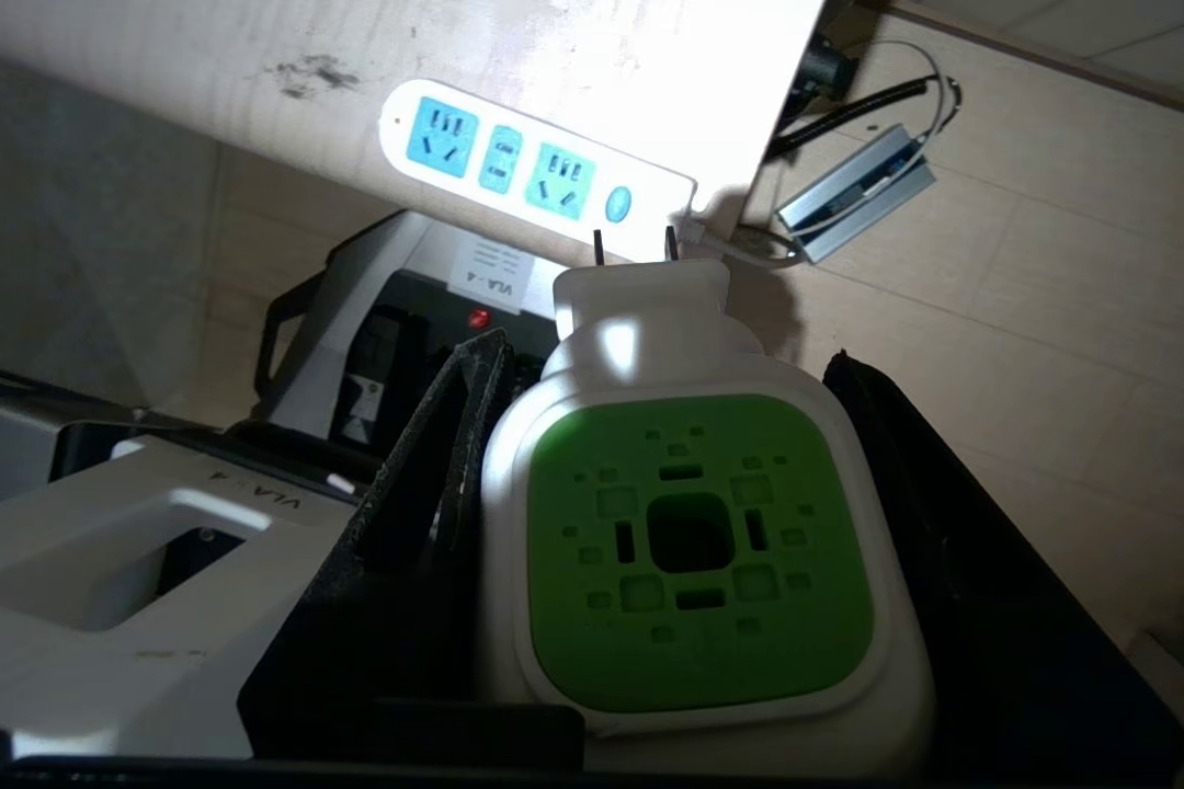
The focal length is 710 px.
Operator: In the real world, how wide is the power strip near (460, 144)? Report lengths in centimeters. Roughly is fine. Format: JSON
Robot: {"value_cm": 5}
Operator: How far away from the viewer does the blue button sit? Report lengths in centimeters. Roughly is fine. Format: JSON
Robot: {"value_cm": 38}
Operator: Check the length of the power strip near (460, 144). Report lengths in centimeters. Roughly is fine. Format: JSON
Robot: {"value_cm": 17}
